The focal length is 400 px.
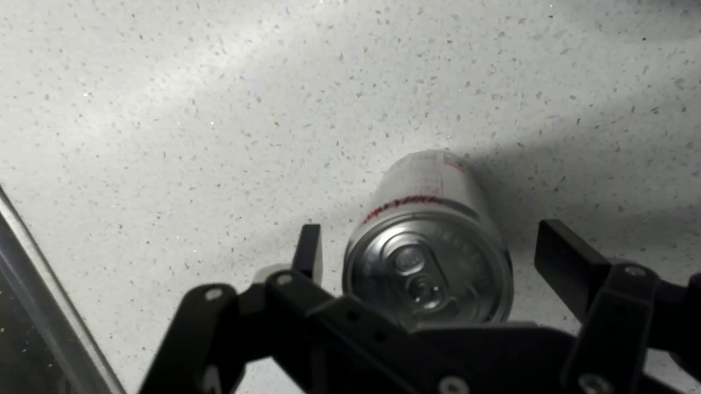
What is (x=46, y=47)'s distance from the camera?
0.787 ft

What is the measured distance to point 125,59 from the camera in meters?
0.232

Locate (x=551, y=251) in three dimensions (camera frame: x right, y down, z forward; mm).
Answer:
(73, 20, 149)

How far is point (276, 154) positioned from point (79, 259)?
16.0 centimetres

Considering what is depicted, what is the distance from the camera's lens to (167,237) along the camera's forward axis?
253 mm

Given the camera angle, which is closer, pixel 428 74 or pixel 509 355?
pixel 509 355

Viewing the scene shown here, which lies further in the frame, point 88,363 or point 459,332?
point 88,363

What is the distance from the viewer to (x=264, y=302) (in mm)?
112

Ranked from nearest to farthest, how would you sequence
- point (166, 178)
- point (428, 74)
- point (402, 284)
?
point (402, 284)
point (428, 74)
point (166, 178)

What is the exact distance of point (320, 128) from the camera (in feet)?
0.717

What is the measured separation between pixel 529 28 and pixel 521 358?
16.1 cm

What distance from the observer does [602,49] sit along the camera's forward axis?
0.186 m

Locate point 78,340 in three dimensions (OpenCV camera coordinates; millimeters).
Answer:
(-195, 101, 285)

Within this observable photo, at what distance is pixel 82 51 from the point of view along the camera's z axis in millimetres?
236

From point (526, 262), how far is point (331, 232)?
0.351 feet

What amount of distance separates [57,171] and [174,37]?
4.77 inches

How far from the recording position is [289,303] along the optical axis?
0.342 ft

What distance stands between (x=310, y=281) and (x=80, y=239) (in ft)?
0.740

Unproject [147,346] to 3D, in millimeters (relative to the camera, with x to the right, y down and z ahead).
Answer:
(-141, 102, 274)

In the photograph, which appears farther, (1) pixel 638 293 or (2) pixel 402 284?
(2) pixel 402 284

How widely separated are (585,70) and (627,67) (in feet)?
0.059

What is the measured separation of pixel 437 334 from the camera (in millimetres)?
95

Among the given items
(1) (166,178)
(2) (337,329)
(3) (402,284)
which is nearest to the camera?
(2) (337,329)
